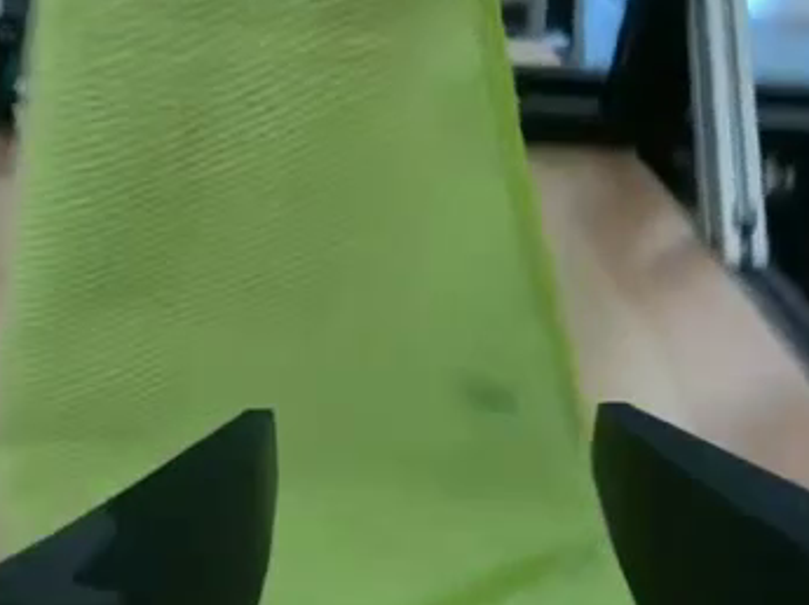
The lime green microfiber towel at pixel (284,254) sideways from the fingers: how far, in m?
left 0.028m
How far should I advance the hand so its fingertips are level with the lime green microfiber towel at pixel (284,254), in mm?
76mm
